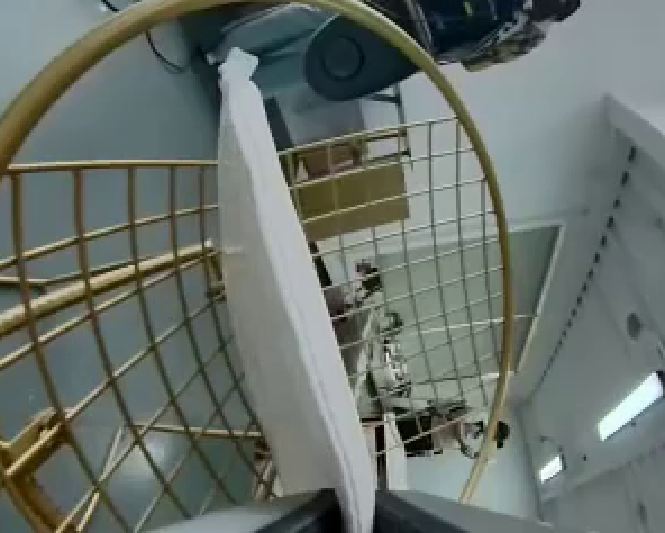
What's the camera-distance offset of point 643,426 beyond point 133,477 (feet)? Approx. 5.2 ft.
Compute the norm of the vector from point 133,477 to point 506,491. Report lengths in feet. Approx. 19.3 ft.
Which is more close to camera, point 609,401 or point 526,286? Point 609,401.
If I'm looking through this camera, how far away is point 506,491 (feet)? Approx. 14.2 ft.
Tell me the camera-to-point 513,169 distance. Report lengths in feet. Approx. 8.7 ft.
